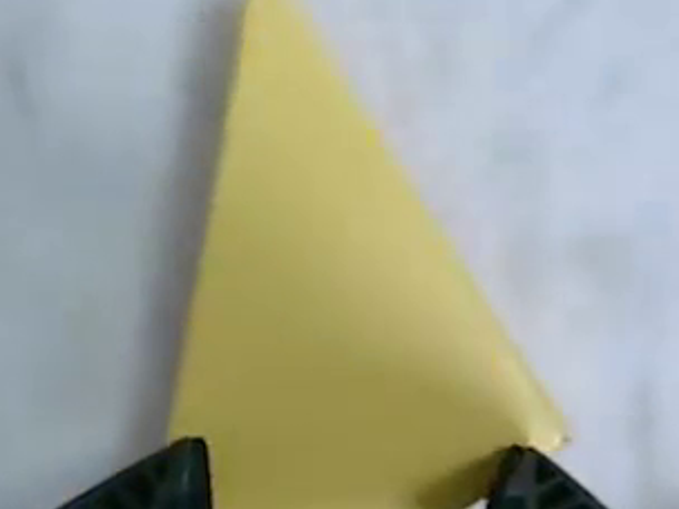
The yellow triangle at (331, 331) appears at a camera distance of 13 cm.
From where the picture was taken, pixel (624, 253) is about 13 cm away.
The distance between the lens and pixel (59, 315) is 14 cm.
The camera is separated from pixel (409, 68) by 13 cm.
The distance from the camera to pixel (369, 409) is 13 cm.
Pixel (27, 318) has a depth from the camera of 14 cm.
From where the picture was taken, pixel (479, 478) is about 13 cm away.
